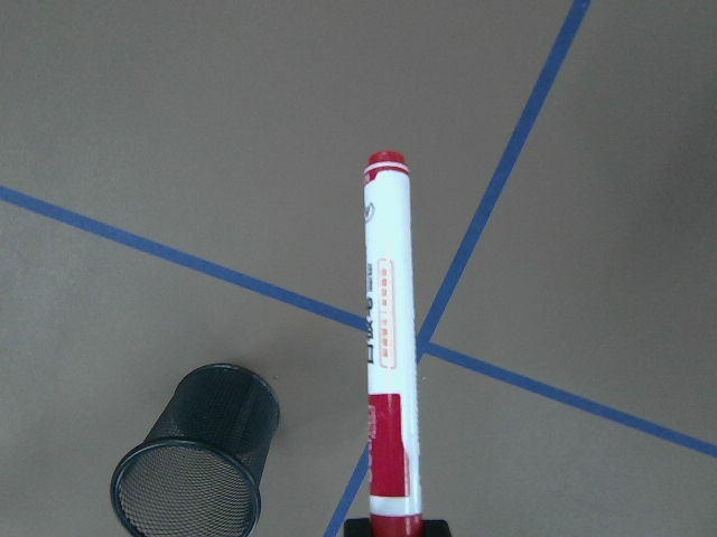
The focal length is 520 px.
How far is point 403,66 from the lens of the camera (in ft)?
1.08

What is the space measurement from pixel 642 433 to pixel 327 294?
27.2 cm

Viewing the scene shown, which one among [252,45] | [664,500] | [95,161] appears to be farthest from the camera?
[664,500]

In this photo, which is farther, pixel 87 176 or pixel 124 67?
pixel 87 176

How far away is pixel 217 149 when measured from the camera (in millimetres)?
348

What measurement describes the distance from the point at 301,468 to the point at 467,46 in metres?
0.34

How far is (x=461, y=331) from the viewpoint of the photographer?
1.270 feet

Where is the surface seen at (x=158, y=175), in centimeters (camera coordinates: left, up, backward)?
(13.6, 6.5, -35.5)

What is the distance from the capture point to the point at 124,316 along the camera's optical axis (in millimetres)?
389

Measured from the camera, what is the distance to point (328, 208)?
35.9 cm

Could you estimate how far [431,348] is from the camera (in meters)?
0.39

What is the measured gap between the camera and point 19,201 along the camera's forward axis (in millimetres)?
363

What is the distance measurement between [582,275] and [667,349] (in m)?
0.09

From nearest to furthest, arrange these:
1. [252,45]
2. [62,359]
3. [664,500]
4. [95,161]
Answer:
[252,45] < [95,161] < [62,359] < [664,500]

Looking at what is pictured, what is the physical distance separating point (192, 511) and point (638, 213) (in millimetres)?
371

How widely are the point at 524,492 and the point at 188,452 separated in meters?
0.28

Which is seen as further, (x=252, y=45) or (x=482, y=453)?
(x=482, y=453)

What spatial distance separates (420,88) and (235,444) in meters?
0.25

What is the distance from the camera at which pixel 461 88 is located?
0.33 metres

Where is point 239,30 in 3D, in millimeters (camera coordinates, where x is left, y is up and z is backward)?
(75, 150, -325)

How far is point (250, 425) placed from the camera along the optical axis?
354 millimetres

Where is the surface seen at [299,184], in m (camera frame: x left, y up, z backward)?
(0.040, 0.059, -0.354)
